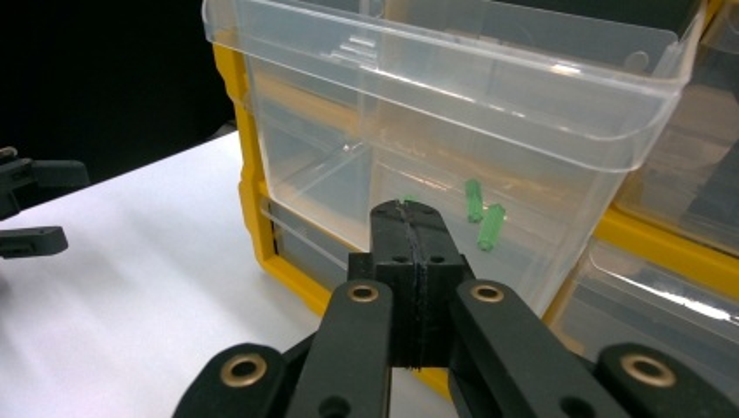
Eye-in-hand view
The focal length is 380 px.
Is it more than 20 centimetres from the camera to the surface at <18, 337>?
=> Yes
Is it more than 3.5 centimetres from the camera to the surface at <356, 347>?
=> Yes
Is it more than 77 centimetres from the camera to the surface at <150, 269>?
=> No
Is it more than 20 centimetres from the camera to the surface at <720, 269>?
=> No
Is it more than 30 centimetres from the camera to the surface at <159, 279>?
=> Yes
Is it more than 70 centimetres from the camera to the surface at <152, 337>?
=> No
